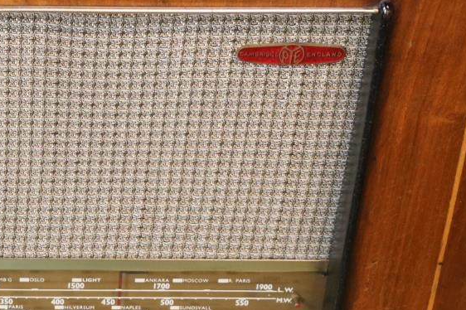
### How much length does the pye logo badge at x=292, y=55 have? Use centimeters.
I'd say 5.3 cm.

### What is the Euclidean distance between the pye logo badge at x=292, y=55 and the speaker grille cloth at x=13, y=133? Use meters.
Somewhere around 0.140 m.

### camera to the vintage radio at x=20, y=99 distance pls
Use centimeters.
103.1 cm or so.

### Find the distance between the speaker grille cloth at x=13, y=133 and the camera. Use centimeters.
Its depth is about 104.4 cm.

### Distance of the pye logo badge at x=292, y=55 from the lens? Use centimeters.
Looks like 101.3 cm.

